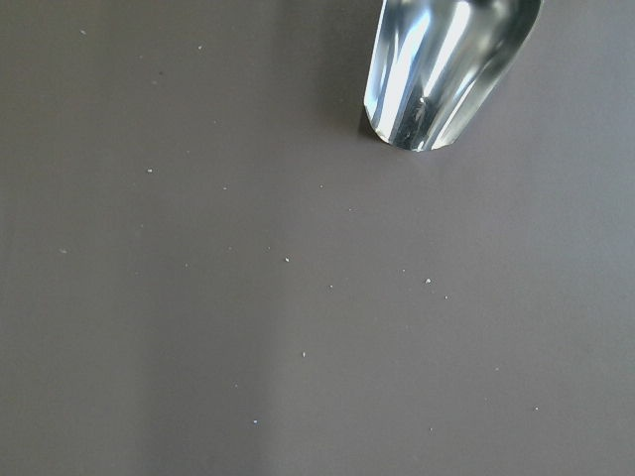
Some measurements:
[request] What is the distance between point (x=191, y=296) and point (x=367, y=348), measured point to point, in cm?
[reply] They're about 13.1 cm apart.
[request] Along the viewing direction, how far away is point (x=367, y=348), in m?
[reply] Somewhere near 0.327 m.
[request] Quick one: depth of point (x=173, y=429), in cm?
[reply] 32.8 cm or so.
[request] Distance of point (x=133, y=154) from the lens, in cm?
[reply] About 32.8 cm.
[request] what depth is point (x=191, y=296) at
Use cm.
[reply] I'd say 32.8 cm.
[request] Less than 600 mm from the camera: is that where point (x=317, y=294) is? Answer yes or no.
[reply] yes
